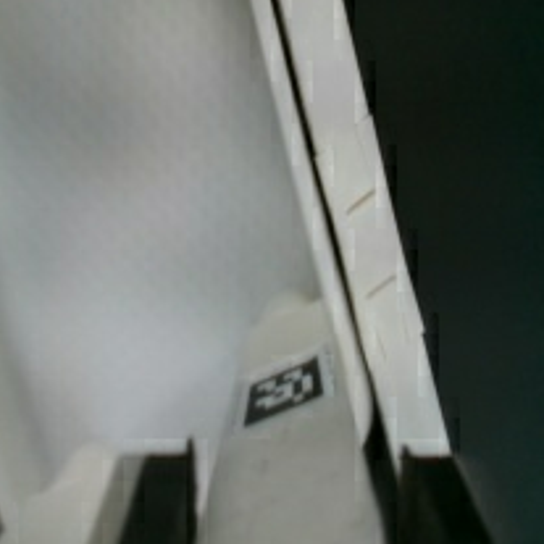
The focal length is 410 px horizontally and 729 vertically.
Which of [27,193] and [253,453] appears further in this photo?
[27,193]

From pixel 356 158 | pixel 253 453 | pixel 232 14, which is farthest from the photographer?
pixel 232 14

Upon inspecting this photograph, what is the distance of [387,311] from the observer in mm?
158

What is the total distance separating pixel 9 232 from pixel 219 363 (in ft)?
0.331

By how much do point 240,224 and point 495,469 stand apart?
0.431ft

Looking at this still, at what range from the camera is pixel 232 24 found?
0.577 feet

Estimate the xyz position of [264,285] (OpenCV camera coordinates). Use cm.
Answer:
(-0.4, 0.3, 18.6)

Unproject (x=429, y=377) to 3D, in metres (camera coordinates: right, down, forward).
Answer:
(0.061, 0.023, 0.160)

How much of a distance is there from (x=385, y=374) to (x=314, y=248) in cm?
3.9

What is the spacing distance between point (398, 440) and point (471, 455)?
50mm

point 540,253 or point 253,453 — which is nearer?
point 253,453

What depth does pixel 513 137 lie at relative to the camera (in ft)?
0.581

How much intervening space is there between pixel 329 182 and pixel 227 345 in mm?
66

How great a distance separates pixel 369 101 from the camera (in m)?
0.178

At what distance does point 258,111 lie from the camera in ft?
0.587

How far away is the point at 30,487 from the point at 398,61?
0.658 ft

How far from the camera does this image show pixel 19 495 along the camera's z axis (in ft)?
0.636

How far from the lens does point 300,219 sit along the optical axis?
182 mm

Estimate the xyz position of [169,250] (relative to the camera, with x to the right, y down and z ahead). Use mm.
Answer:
(-46, -5, 187)

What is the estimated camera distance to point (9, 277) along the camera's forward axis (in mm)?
192

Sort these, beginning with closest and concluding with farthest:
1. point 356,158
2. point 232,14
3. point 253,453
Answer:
point 253,453 → point 356,158 → point 232,14

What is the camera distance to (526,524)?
0.190 m
